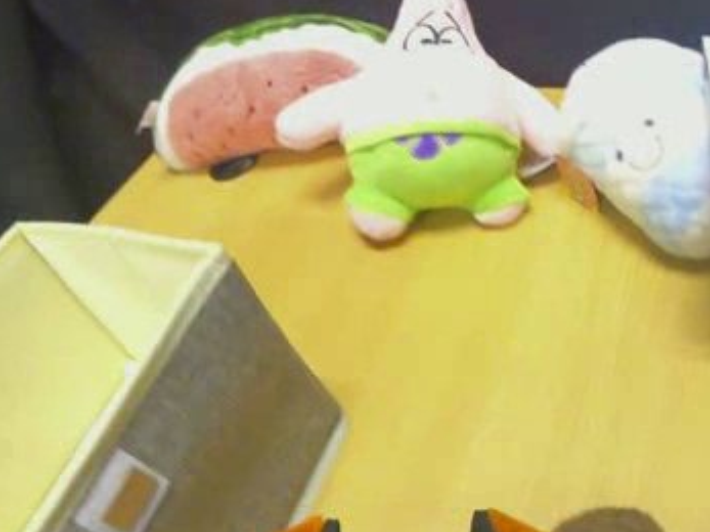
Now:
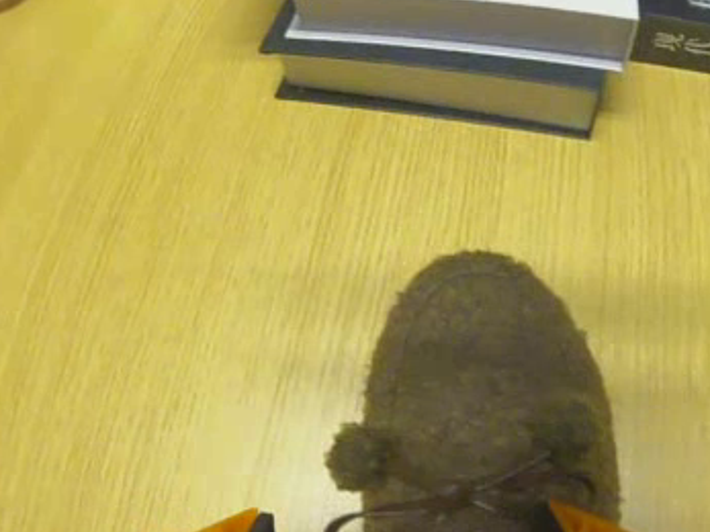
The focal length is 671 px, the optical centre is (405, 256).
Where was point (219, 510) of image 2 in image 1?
out of view
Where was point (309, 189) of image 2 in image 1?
out of view
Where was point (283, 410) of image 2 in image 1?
out of view
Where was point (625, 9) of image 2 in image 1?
out of view
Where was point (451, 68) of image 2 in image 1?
out of view
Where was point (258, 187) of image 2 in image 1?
out of view
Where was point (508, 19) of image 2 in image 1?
out of view
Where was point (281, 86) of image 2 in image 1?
out of view
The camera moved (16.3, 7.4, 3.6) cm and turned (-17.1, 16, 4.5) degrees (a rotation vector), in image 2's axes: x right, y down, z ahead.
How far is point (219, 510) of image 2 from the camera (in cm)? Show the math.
Match in image 1: out of view, so can't triangulate
Depth by eye ≈ 25.7 cm
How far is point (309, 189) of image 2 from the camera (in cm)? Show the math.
Match in image 1: out of view, so can't triangulate
Depth by eye ≈ 32.6 cm
